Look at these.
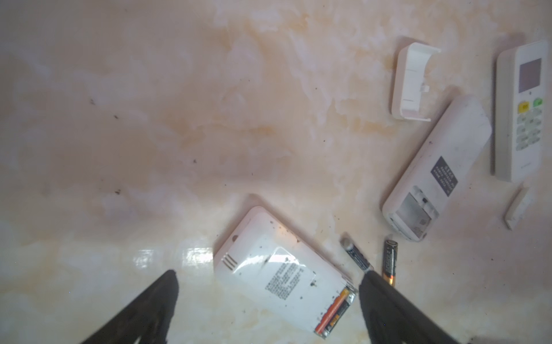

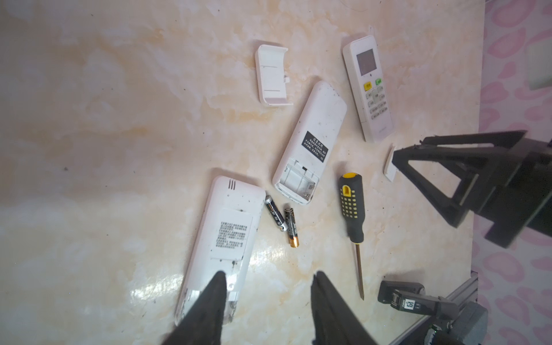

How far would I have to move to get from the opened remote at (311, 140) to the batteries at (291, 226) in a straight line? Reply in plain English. Between the opened remote at (311, 140) and the batteries at (291, 226), the distance is 9.3 cm.
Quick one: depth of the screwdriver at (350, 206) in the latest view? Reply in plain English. The depth of the screwdriver at (350, 206) in the latest view is 24.7 cm.
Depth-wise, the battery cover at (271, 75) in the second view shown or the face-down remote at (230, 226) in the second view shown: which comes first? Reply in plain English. For the battery cover at (271, 75) in the second view shown versus the face-down remote at (230, 226) in the second view shown, closer to the camera is the face-down remote.
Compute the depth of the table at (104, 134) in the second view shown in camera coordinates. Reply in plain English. The scene depth at the table at (104, 134) in the second view shown is 14.3 cm.
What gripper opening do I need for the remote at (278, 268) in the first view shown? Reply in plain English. The width across the remote at (278, 268) in the first view shown works out to 5.6 cm.
